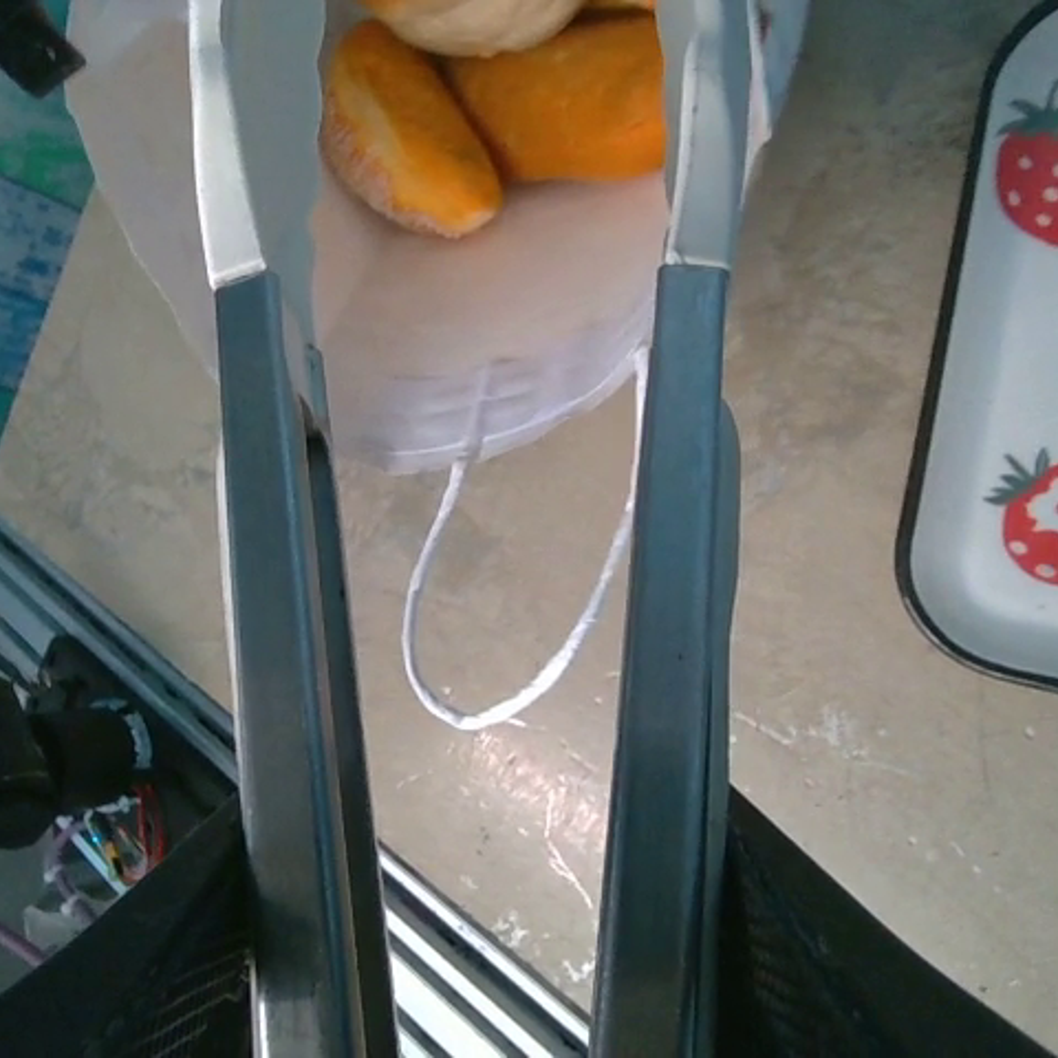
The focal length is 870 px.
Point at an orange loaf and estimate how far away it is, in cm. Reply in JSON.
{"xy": [400, 144], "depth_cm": 36.5}
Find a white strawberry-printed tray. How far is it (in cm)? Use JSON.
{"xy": [1037, 541], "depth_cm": 32.1}
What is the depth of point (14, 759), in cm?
44.5
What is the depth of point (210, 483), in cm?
54.6
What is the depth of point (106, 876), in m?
0.560
